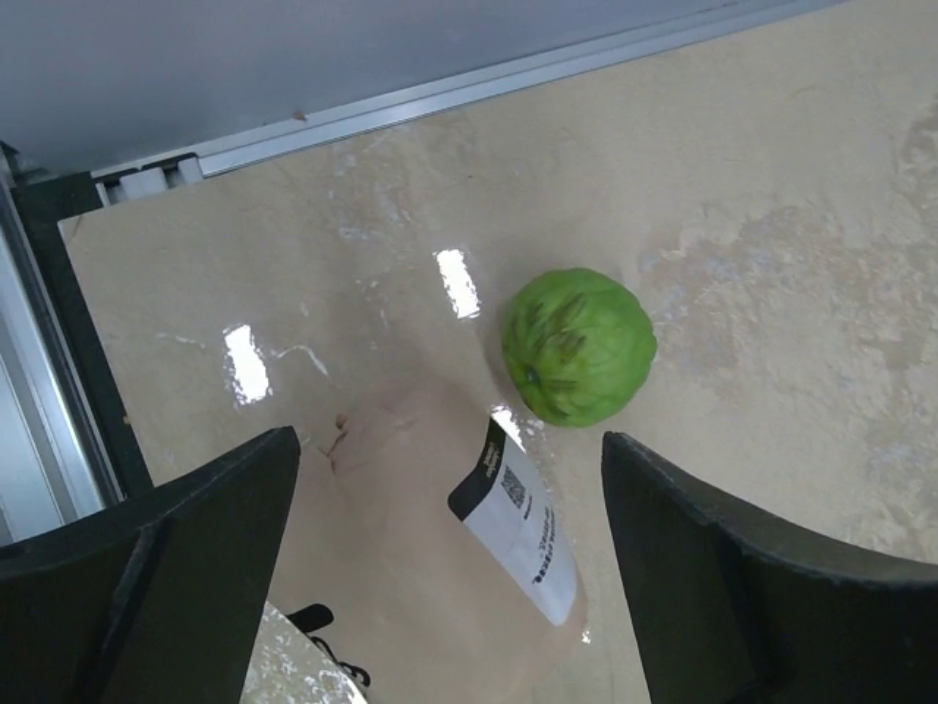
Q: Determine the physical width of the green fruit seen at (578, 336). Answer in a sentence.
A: My estimate is 67 mm.
